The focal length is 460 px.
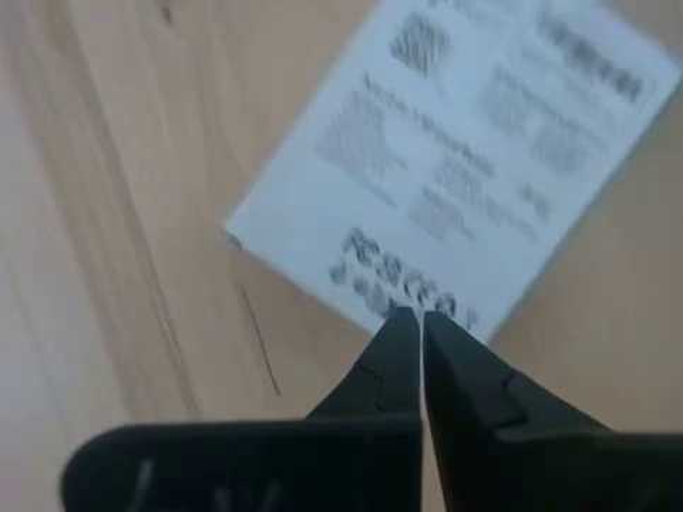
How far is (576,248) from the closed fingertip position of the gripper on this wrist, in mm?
67

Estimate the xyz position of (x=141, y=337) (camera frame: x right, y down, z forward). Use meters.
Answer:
(-0.066, 0.027, 0.160)

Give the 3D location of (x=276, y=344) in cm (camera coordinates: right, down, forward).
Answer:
(-2.1, 2.9, 15.5)

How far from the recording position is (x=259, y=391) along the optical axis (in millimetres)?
158

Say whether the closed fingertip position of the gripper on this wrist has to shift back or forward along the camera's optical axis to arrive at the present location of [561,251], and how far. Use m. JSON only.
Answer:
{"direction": "forward", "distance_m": 0.034}

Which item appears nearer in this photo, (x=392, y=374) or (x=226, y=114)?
(x=392, y=374)

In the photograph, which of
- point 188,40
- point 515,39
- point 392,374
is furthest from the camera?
point 188,40

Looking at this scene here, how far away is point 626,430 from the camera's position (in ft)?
0.475

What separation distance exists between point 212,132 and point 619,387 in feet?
0.511

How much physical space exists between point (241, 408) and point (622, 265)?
0.134m

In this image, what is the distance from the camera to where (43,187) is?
0.159m

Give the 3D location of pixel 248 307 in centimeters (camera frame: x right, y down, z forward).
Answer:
(-3.0, 1.7, 15.5)

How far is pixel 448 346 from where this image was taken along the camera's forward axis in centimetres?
8.0

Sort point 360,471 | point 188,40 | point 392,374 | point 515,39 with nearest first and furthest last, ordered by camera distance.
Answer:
point 360,471 → point 392,374 → point 515,39 → point 188,40

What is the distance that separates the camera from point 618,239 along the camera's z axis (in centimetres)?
14.0

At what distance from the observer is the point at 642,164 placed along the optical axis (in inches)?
5.40

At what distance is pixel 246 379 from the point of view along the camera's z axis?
0.158 metres

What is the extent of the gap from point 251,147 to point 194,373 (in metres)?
0.077

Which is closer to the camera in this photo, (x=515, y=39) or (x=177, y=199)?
(x=515, y=39)

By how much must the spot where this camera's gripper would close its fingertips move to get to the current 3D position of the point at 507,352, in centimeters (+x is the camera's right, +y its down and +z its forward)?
(3.3, 1.3, 3.9)

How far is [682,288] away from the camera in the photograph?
0.139 m

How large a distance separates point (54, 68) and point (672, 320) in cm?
21.4

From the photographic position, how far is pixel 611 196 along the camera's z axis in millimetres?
139

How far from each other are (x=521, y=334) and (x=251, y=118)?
0.111 metres

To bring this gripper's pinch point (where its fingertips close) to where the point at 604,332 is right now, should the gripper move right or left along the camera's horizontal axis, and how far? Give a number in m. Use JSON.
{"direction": "right", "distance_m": 0.064}

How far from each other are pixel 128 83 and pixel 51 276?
0.225 ft

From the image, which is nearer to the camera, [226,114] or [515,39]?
[515,39]
